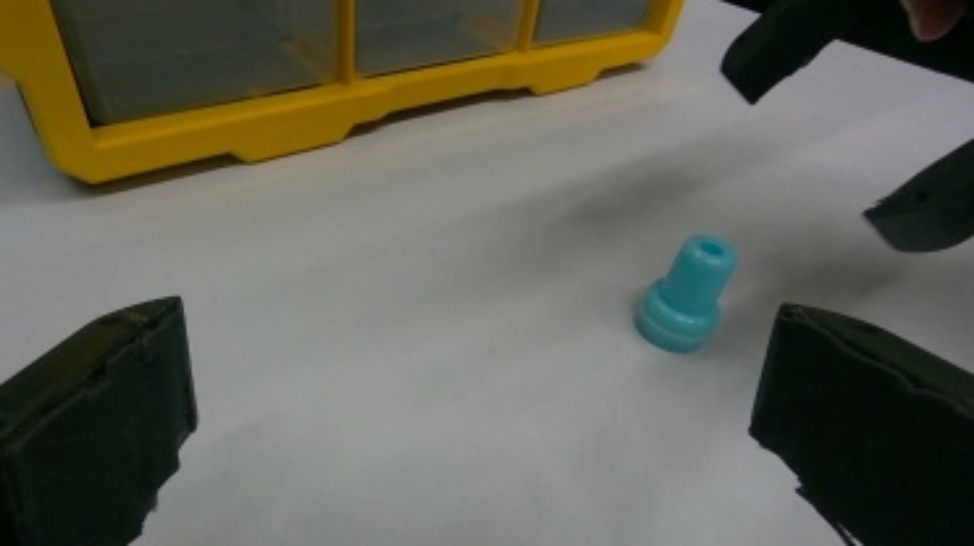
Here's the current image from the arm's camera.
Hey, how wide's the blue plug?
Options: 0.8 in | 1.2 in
0.8 in
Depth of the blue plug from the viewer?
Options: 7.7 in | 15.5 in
7.7 in
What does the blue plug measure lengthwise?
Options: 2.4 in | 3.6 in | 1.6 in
1.6 in
